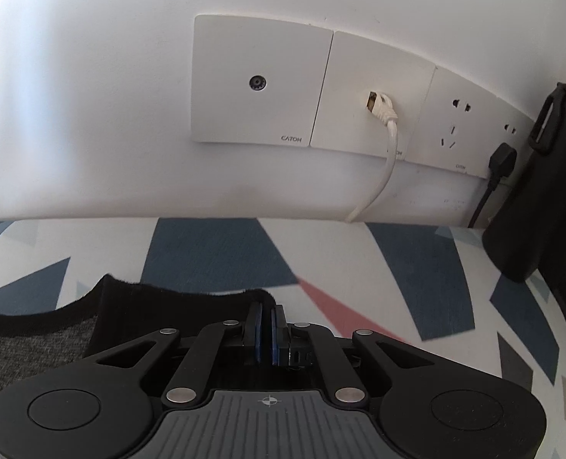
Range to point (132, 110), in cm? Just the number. 16.4
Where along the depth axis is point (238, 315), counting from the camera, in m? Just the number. 0.148
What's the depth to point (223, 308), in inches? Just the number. 5.8
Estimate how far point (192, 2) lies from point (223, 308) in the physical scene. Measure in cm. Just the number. 18.3
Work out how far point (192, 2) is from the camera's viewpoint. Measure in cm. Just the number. 12.6
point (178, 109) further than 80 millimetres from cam Yes.
